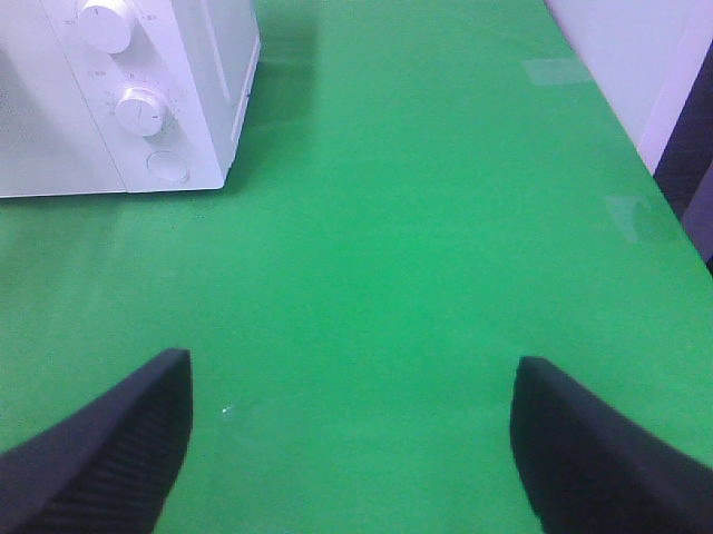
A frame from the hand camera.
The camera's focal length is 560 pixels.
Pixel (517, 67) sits 26.5 inches from the camera.
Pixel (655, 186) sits 20.7 inches from the camera.
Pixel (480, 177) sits 21.4 inches from the camera.
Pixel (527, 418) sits 4.5 inches from the camera.
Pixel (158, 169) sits 19.8 inches from the camera.
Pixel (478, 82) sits 25.7 inches from the camera.
